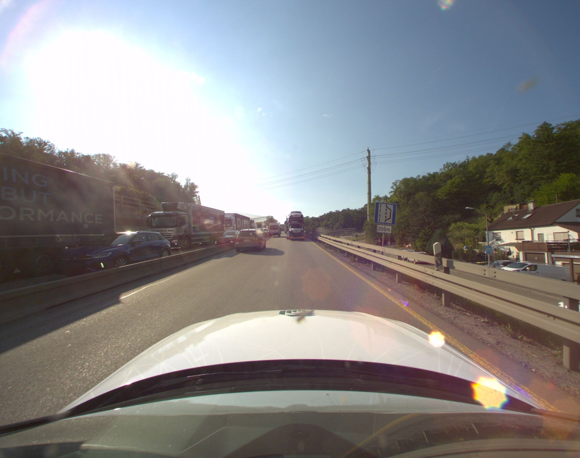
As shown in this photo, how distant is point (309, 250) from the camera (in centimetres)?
1506

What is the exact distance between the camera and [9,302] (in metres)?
3.77

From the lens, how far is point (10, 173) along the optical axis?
22.6ft

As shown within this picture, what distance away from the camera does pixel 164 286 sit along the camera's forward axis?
19.4ft

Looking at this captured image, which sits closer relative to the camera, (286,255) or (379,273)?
(379,273)

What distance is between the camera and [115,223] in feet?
35.6

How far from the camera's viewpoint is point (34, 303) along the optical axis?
4.09 meters

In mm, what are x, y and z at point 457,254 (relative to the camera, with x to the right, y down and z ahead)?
(23228, 3740, 30871)

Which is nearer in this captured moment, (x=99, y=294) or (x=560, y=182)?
(x=99, y=294)

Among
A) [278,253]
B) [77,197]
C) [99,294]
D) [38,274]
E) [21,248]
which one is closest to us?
[99,294]

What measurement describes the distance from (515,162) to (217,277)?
272 ft

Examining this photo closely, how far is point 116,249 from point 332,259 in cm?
888

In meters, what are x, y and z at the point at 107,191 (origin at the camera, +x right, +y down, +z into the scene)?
(-8.95, -1.69, 10.40)

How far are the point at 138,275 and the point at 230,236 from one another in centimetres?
1434

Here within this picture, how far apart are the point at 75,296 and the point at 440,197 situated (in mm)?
88903

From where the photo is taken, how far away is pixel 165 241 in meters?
10.2

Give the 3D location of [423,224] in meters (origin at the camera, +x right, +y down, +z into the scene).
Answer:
(25.39, -0.62, 42.71)

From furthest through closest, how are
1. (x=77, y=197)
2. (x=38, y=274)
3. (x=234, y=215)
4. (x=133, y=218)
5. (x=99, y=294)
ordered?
(x=234, y=215), (x=133, y=218), (x=77, y=197), (x=38, y=274), (x=99, y=294)

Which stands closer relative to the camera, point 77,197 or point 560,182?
point 77,197

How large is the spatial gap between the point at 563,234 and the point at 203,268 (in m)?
37.6

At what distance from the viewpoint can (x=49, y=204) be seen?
7.93m

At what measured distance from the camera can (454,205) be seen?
70213 millimetres

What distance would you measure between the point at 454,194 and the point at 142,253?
87993mm
